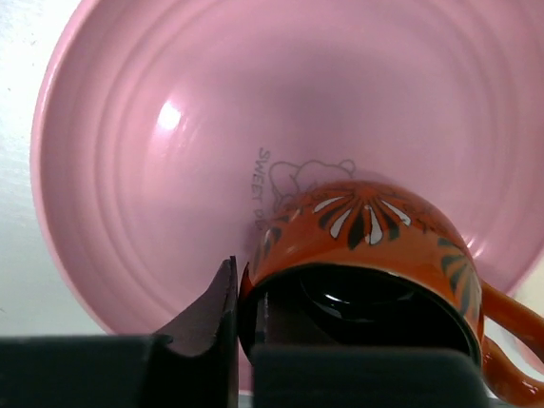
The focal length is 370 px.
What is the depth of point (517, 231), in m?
0.164
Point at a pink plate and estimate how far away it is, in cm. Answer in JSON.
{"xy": [190, 110], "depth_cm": 13.8}
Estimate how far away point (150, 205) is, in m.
0.156
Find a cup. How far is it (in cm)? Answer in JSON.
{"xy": [380, 265], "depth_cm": 9.7}
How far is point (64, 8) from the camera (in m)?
0.118
